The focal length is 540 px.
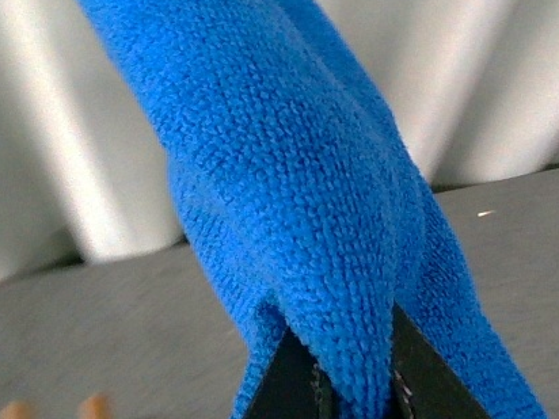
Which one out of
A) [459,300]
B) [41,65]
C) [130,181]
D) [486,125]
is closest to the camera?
[459,300]

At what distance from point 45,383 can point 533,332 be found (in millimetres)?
466

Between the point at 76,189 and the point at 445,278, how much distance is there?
375mm

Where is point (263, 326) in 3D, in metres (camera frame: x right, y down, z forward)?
(-0.002, 0.019, 0.089)

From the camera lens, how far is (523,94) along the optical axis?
0.531 meters

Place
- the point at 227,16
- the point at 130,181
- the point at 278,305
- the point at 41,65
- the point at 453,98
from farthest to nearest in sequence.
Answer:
the point at 453,98, the point at 130,181, the point at 41,65, the point at 227,16, the point at 278,305

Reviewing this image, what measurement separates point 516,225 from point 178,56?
2.006 ft

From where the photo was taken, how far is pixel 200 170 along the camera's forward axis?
9.3 centimetres

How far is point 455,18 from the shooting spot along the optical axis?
1.401 ft

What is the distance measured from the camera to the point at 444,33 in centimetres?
43.7

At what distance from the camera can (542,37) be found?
18.42 inches

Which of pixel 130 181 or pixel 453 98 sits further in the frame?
pixel 453 98

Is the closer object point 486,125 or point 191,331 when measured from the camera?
point 191,331

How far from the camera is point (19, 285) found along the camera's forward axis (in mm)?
533

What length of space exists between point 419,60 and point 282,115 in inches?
15.61

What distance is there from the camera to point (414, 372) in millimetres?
74

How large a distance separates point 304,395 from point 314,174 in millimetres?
34

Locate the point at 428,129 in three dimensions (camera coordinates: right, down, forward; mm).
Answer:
(151, -81, 543)

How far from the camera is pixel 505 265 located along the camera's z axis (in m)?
0.597

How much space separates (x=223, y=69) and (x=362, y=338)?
53mm

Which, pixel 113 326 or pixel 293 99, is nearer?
pixel 293 99

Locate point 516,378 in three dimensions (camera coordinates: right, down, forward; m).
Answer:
(0.056, 0.040, 0.128)

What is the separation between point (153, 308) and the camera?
52.9 cm
